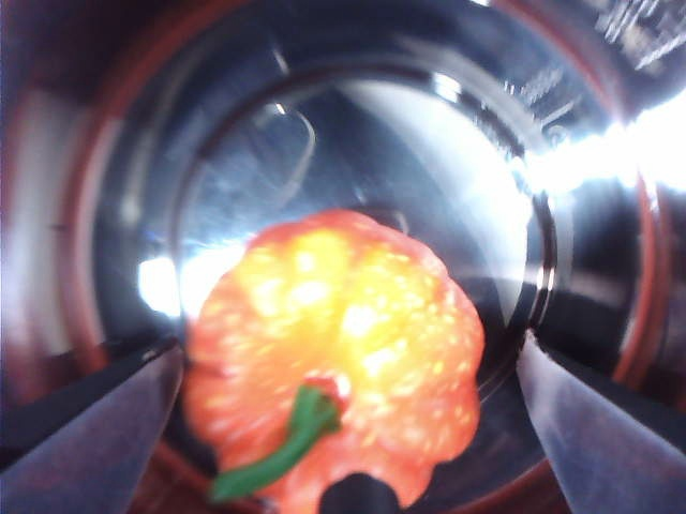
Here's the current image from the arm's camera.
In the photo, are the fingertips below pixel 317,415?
no

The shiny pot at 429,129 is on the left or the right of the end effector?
right

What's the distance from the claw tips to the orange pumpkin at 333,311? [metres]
0.035 metres

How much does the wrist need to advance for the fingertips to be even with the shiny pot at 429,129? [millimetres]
31 millimetres

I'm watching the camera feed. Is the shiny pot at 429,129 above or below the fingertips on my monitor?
above

